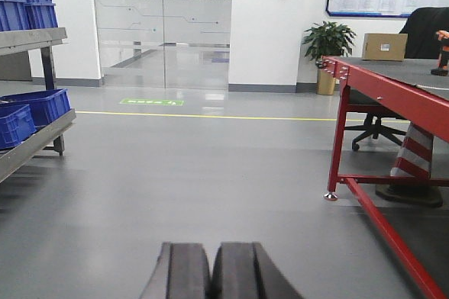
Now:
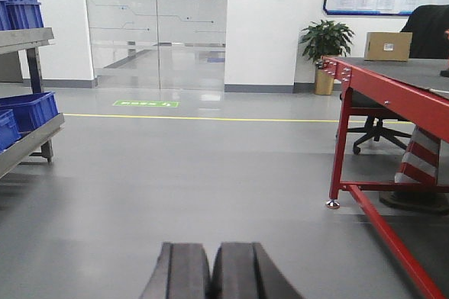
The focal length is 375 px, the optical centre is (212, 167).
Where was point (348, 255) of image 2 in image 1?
[344, 243]
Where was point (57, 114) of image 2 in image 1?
[69, 109]
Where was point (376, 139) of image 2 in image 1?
[375, 136]
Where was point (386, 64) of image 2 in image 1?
[382, 63]
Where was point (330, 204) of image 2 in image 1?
[328, 196]
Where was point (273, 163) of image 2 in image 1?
[275, 159]
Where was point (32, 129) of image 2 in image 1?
[47, 123]
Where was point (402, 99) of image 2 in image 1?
[394, 95]
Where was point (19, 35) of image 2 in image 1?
[36, 34]
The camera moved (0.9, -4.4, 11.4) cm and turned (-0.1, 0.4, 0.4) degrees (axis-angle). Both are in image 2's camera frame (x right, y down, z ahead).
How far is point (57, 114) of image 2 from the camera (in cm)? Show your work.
Match in image 1: (69, 109)
Lens distortion: small
With the camera's turn undone = (69, 109) rotated by (0.1, -0.4, -0.4) degrees = (66, 109)
Disparity in x = 66 − 57 = 9 px, too small to triangulate
Depth ≈ 247.2 cm
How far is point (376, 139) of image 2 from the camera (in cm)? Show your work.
Match in image 1: (375, 136)
Lens distortion: small
With the camera's turn undone = (375, 136) rotated by (0.1, -0.4, -0.4) degrees = (372, 134)
Disparity in y = 134 − 139 = -5 px, too small to triangulate
Depth ≈ 313.0 cm
